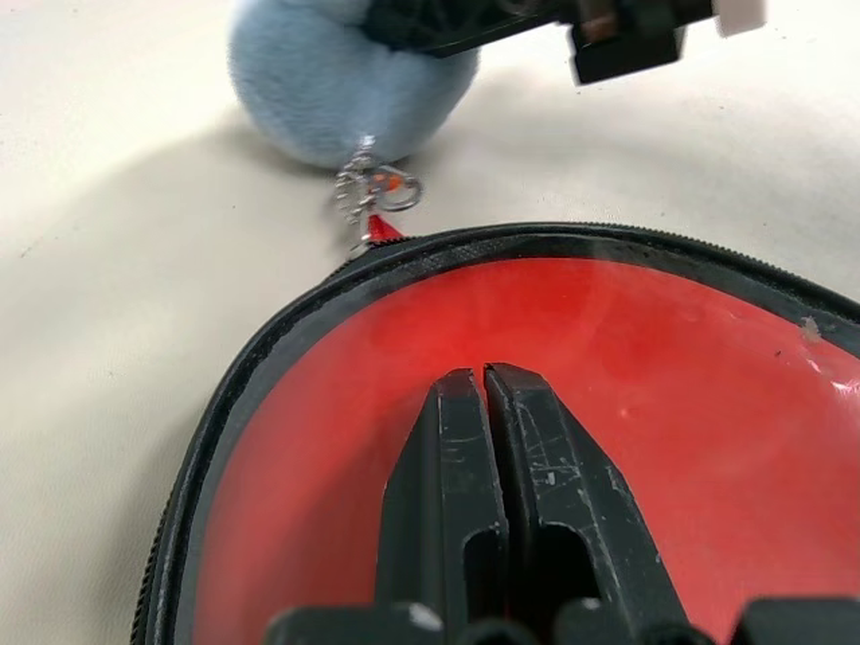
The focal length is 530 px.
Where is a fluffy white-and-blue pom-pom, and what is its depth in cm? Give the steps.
Position in the image: (320, 88)
Edge pixels: (234, 84), (469, 84)
Size in pixels = 469 - 234 = 235 px
Physical size: about 7.7 cm
Depth = focal length * physical size / size in pixels = 530 * 7.7 / 235 = 17.4 cm
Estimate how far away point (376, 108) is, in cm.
17.0
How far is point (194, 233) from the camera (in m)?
0.175
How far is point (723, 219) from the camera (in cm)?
19.0
